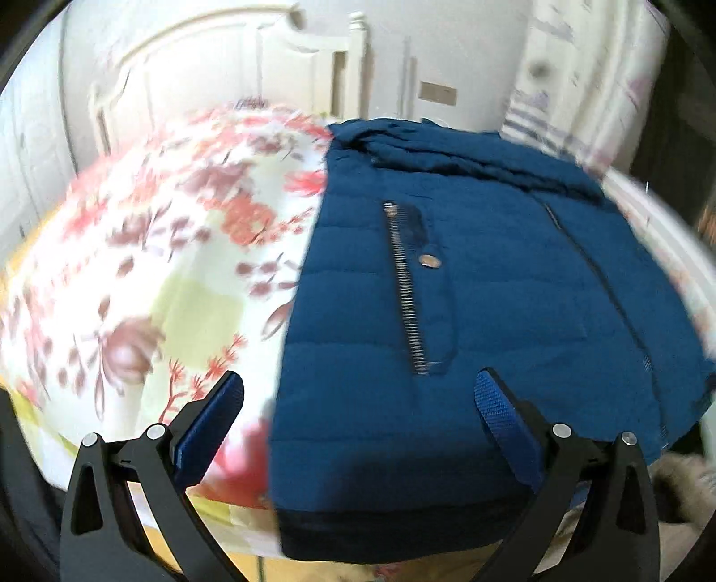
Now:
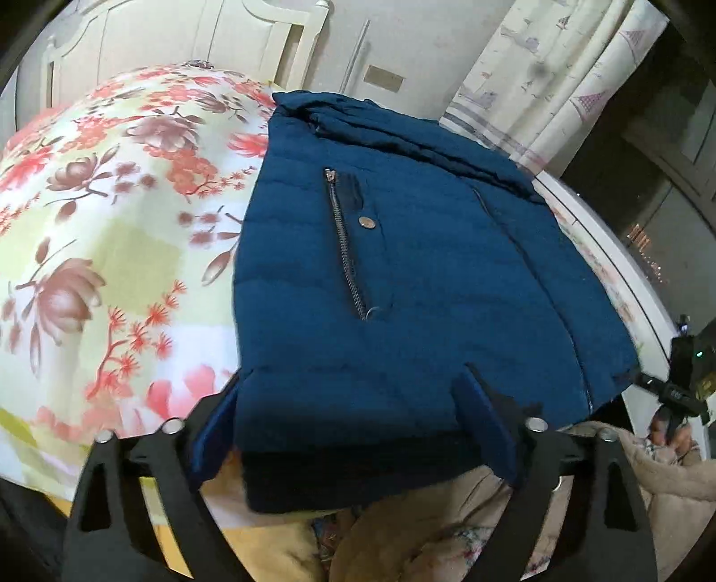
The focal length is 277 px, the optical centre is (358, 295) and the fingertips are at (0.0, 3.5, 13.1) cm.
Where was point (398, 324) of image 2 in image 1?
[460, 377]
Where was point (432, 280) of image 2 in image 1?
[499, 319]
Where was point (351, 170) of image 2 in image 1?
[412, 201]
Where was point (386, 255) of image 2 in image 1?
[449, 297]
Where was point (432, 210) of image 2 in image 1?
[499, 235]
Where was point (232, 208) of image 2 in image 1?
[291, 254]
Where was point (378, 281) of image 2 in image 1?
[439, 329]
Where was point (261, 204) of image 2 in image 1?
[318, 249]
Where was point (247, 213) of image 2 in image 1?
[306, 260]
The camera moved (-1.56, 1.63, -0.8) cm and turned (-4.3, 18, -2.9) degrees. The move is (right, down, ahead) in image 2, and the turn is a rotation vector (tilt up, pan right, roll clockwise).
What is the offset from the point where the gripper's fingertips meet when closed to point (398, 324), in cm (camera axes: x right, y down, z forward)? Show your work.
In image 1: (460, 377)
Lens distortion: too large to triangulate
Estimated depth ≈ 15.0 cm
Right of the camera = (x − centre x) × depth / focal length = (398 − 358) × 15.0 / 277 = 2.2 cm
Down from the camera = (y − centre y) × depth / focal length = (324 − 295) × 15.0 / 277 = 1.6 cm
From the fingertips = (right, down, depth) − fingertips = (2.2, 1.6, 15.0) − (0.0, 3.5, 13.1) = (2.2, -1.9, 1.9) cm
Between the fingers? no
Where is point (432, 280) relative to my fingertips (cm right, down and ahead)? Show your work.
In image 1: (499, 319)
Lens distortion: too large to triangulate
Estimated depth ≈ 18.3 cm
Right of the camera = (x − centre x) × depth / focal length = (432 − 358) × 18.3 / 277 = 4.9 cm
Down from the camera = (y − centre y) × depth / focal length = (280 − 295) × 18.3 / 277 = -1.0 cm
From the fingertips = (right, down, depth) − fingertips = (4.9, -1.0, 18.3) − (0.0, 3.5, 13.1) = (4.9, -4.5, 5.2) cm
Between the fingers? no
